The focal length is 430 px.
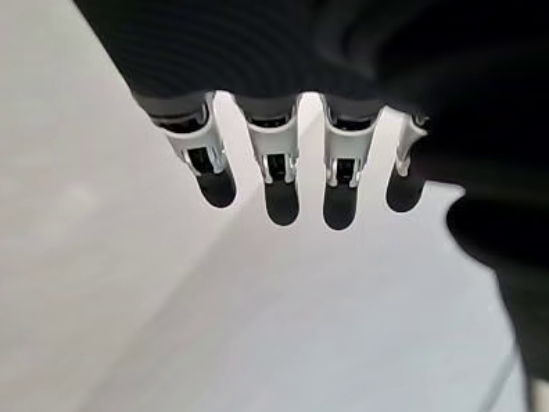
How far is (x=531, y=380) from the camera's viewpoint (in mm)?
69

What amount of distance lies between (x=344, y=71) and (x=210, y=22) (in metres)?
0.020

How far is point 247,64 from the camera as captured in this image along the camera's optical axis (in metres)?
0.071

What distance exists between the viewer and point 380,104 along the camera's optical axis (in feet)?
0.358

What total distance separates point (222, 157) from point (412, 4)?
0.103m

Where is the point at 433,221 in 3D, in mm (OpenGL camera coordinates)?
(344, -32, -910)

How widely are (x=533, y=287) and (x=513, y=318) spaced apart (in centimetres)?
1.1

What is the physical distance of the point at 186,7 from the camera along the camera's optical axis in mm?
63

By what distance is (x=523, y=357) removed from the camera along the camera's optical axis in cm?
6.9

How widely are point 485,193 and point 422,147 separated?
0.011m

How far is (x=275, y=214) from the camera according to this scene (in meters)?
0.188

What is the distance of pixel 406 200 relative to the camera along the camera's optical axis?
0.156 metres

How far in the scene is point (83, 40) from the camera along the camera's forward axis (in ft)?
3.816

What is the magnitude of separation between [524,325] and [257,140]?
0.103 meters

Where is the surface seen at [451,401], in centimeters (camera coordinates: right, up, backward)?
(27.7, -30.6, -61.8)

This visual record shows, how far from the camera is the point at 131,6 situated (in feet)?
0.215

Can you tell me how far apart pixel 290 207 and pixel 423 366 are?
613 millimetres

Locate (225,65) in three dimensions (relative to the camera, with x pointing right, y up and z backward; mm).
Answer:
(-7, 21, -72)
